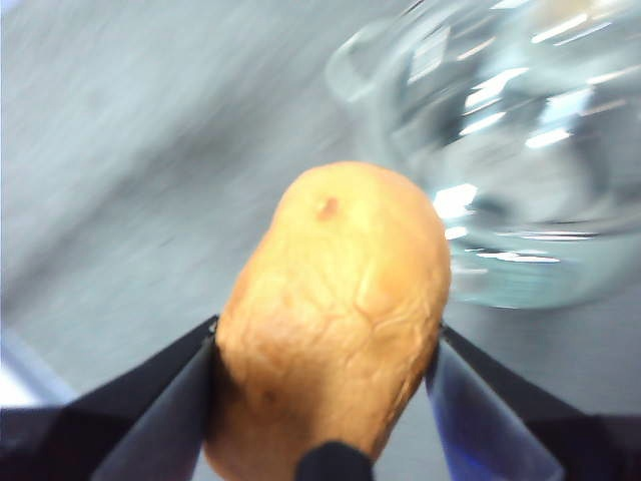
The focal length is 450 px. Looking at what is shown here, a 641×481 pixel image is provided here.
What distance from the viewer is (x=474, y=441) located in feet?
0.322

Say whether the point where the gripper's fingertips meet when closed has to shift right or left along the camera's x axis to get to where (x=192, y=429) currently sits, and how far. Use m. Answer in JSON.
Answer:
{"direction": "left", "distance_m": 0.031}

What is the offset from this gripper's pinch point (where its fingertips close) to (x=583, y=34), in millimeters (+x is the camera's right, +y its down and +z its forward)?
(143, -141, 121)

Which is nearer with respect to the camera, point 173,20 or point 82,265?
point 82,265

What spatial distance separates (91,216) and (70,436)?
466 millimetres

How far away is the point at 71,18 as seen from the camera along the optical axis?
2.087 feet

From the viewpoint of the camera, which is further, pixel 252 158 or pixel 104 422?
pixel 252 158

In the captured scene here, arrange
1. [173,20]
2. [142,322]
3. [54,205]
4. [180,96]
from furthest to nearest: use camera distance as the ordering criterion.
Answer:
1. [173,20]
2. [180,96]
3. [54,205]
4. [142,322]

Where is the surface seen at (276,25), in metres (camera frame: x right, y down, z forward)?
(-0.065, -0.269, 0.572)

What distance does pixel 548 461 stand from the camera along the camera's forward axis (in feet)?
0.240

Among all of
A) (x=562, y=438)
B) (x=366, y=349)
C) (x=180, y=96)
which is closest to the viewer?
(x=562, y=438)

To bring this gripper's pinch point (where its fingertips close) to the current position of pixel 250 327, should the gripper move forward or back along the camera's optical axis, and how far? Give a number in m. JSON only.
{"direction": "back", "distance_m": 0.038}

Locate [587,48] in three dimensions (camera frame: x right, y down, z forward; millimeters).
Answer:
(149, -110, 261)

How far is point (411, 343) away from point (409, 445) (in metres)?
0.280

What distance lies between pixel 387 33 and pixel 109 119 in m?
0.356

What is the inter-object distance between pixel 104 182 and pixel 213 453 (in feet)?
1.496

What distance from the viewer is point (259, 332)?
0.094m

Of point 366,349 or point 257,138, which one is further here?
point 257,138

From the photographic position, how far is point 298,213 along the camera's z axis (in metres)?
0.104

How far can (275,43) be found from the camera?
55.7cm

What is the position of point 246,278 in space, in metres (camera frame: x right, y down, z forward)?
(-0.019, 0.009, 0.103)

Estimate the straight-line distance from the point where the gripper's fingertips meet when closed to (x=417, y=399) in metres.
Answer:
0.249

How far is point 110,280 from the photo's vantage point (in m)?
0.435

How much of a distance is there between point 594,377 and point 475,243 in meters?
0.163

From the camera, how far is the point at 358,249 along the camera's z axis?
95 millimetres

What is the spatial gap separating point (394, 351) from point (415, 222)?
0.029 meters

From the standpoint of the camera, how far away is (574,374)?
34.6cm
